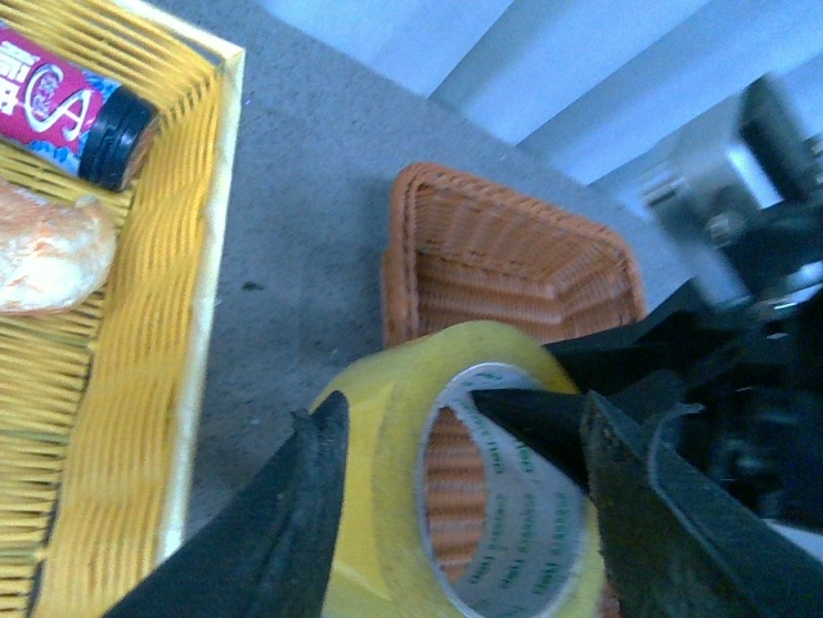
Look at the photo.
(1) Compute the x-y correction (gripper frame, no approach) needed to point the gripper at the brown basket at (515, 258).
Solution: The in-plane displacement from the gripper axis to the brown basket at (515, 258) amounts to 75mm right and 100mm down.
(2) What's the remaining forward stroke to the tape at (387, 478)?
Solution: The approach depth from the fingertips to the tape at (387, 478) is about 13mm.
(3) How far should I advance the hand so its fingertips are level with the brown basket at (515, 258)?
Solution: The brown basket at (515, 258) lies ahead of the gripper tips, along the gripper axis, by 305mm.
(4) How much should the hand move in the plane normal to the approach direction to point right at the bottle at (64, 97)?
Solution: In the plane perpendicular to the gripper's axis, the tool must move to align with the bottle at (64, 97) by 159mm left and 39mm up.
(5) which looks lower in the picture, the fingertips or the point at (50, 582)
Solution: In the picture, the point at (50, 582) appears lower than the fingertips.
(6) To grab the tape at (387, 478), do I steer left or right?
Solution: The side of the gripper that the tape at (387, 478) is on is the left.
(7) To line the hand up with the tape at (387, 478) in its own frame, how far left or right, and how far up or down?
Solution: To center the tape at (387, 478) on the tool axis, the gripper moves 16mm left and 33mm down.
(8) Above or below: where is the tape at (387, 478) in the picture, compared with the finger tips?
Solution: In the picture, the tape at (387, 478) is below the finger tips.
